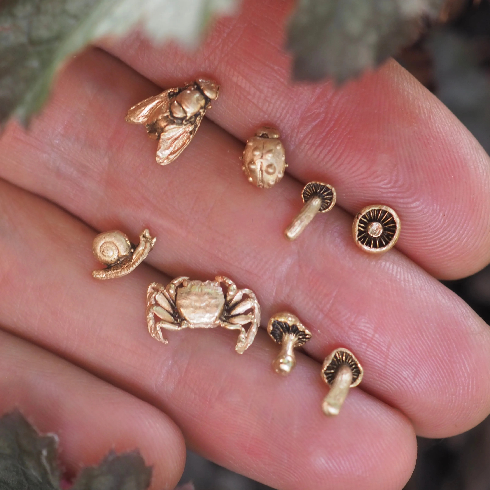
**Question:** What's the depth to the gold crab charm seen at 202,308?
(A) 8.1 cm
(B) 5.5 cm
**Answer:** (A)

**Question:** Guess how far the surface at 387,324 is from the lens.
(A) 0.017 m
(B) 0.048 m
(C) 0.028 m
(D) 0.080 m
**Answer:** (D)

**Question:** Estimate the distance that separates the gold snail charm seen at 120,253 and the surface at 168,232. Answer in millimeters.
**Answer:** 6 mm

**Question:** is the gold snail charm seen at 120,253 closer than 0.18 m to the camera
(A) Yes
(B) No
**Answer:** (A)

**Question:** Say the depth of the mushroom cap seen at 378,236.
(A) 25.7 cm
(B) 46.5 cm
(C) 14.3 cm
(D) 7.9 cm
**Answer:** (D)

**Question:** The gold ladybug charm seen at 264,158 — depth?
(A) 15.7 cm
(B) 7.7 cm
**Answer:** (B)

